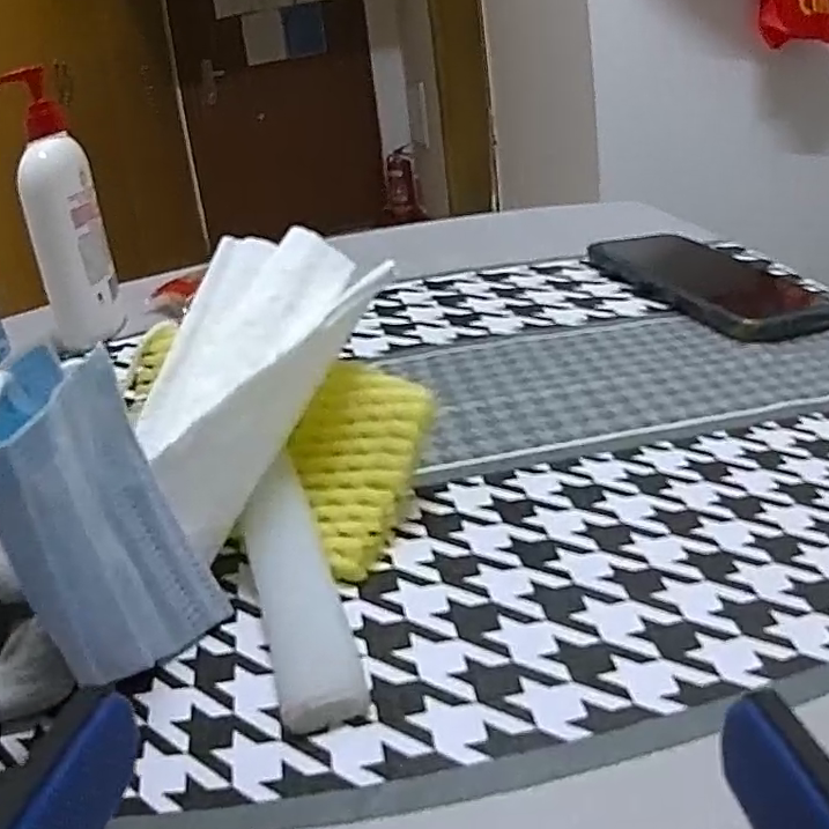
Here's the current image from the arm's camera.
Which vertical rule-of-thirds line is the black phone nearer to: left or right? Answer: Right.
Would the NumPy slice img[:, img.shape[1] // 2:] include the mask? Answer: No.
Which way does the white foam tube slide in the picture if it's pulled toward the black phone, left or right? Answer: Right.
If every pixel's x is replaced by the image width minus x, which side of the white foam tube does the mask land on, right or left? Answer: Right.
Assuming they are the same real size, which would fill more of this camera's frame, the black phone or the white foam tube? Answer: The white foam tube.
